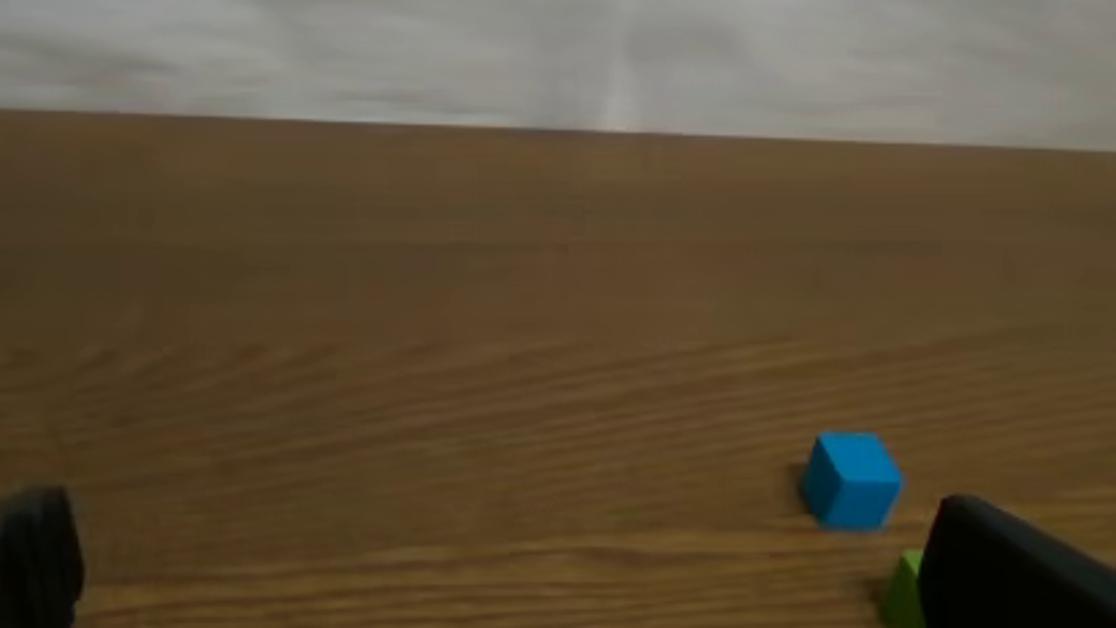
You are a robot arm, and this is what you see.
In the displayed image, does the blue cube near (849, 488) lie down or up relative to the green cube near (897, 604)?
Up.
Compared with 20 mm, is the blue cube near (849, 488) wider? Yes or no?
Yes.
